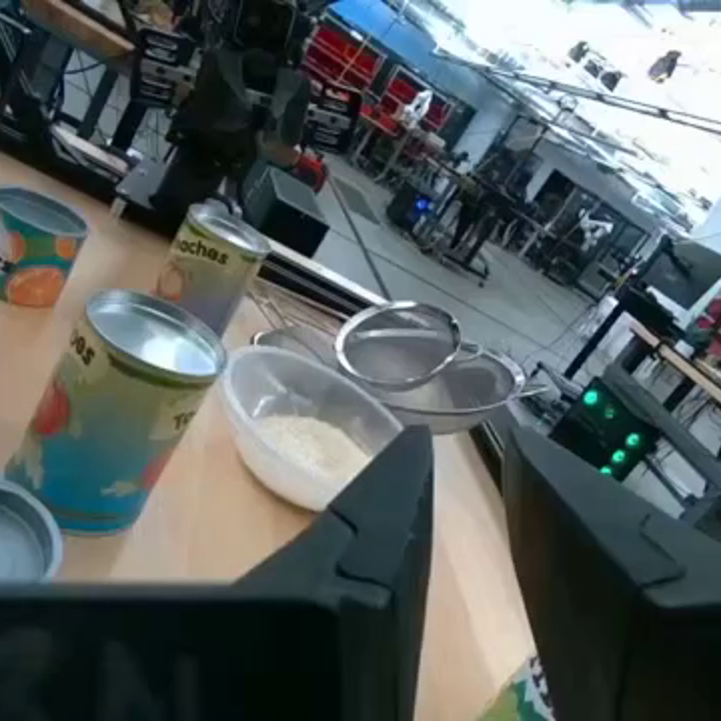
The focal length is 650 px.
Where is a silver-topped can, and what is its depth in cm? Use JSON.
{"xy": [135, 409], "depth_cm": 26.9}
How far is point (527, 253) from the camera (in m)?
5.33
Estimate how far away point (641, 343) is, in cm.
358.0
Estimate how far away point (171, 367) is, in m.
0.27
